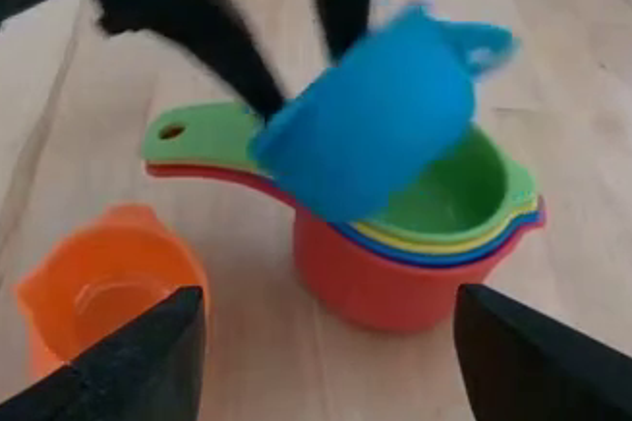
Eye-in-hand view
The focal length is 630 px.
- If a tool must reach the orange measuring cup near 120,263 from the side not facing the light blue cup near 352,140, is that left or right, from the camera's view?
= left
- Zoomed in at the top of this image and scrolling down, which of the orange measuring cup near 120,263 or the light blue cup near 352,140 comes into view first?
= the light blue cup
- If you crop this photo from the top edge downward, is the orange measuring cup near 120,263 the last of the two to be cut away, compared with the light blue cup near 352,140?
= yes
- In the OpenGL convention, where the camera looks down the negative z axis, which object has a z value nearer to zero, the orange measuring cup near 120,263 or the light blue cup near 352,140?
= the light blue cup
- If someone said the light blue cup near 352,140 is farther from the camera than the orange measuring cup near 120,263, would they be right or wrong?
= wrong
